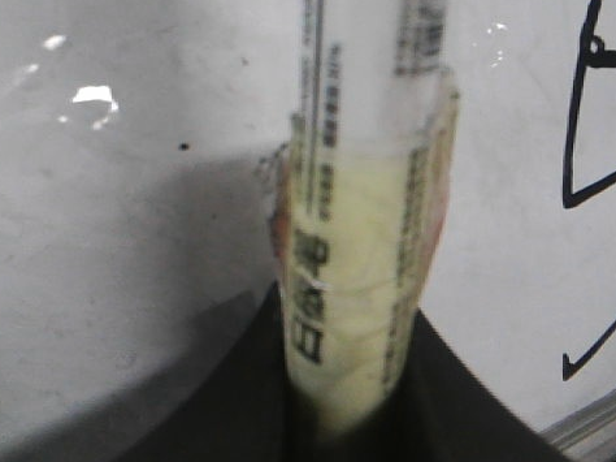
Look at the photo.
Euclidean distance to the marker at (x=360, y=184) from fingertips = 58 millimetres
